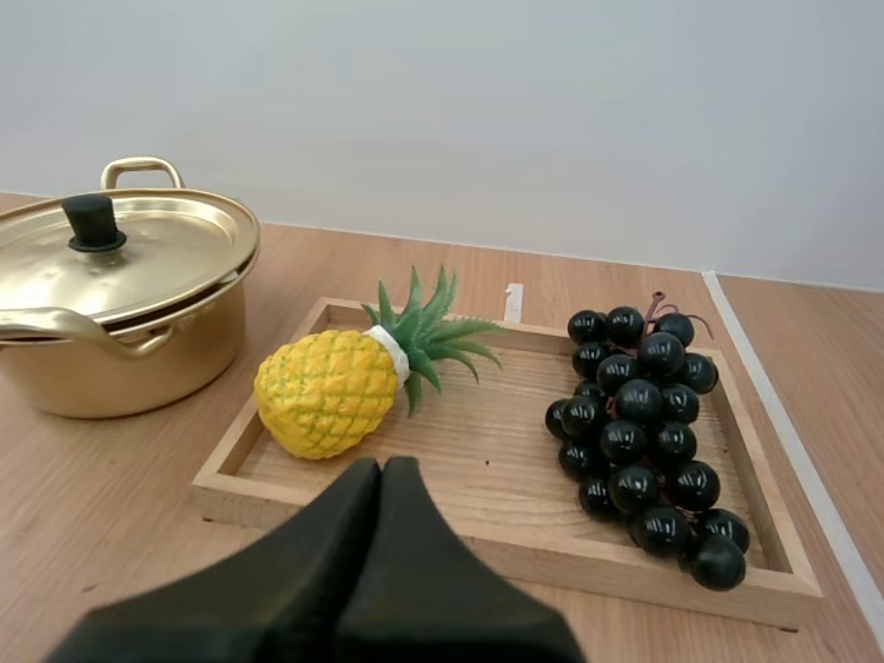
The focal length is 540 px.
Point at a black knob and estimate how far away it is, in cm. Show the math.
Position in the image: (90, 213)
Opposite edges: (88, 195), (99, 251)
Size in pixels = √((99 − 88)² + (251 − 195)²) = 57 px
Actual size ≈ 3.0 cm
Distance from the camera = focal length × actual size / size in pixels = 540 × 3.0 / 57 = 28.4 cm
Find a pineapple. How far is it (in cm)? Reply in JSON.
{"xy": [326, 387], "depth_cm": 23.5}
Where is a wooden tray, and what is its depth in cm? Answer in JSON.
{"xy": [479, 441], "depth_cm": 28.3}
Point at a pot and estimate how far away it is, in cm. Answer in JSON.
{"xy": [125, 310], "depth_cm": 24.9}
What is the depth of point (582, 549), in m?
0.217
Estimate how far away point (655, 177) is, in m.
0.424
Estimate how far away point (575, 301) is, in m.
0.416
